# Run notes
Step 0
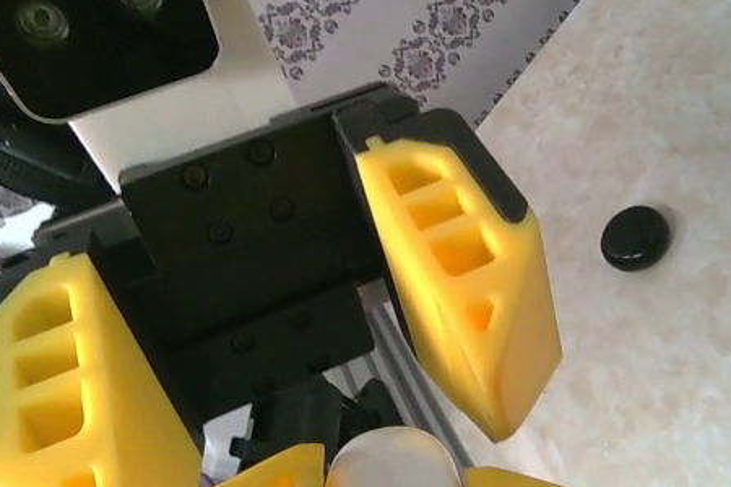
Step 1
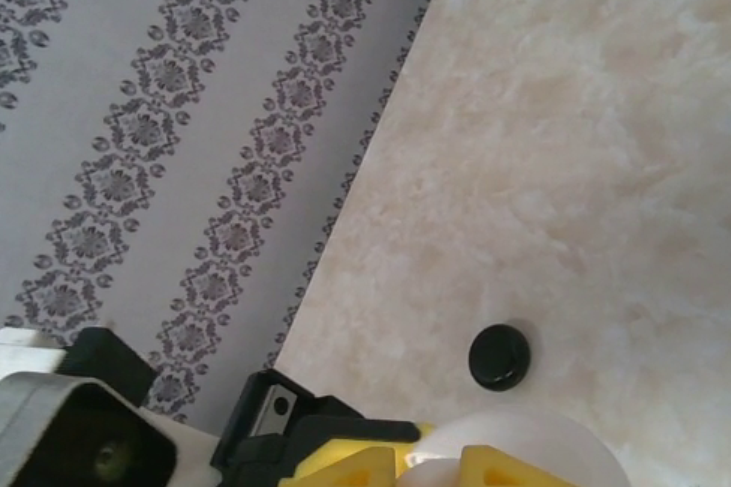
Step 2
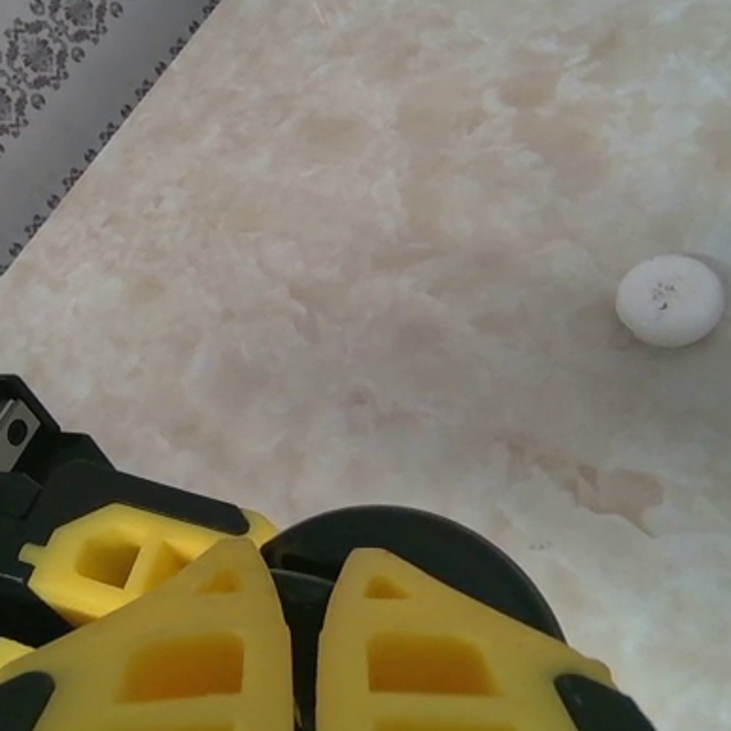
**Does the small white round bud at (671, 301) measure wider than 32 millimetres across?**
Yes.

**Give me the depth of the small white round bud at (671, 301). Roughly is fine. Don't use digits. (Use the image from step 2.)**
Three hundred sixty-four millimetres.

